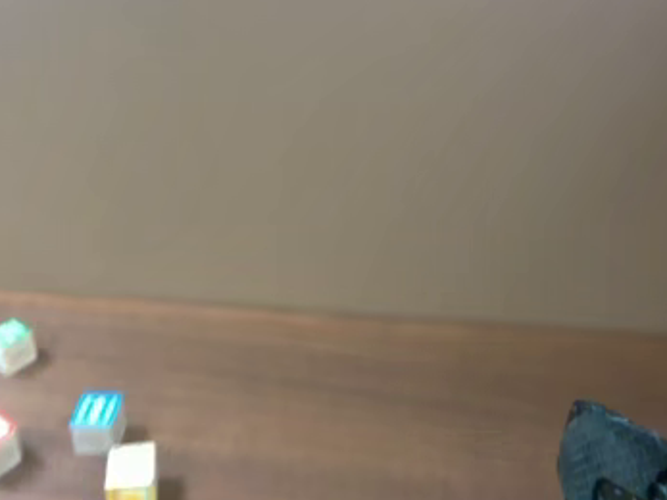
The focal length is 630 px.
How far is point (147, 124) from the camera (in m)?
0.540
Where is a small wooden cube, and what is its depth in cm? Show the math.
Pixel: (133, 458)
Endpoints: (106, 479), (156, 479)
Size in pixels = 156 - 106 = 50 px
Physical size ≈ 3.1 cm
Depth = focal length × physical size / size in pixels = 630 × 3.1 / 50 = 39.1 cm
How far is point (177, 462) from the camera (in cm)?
43.1
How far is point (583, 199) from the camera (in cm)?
51.4
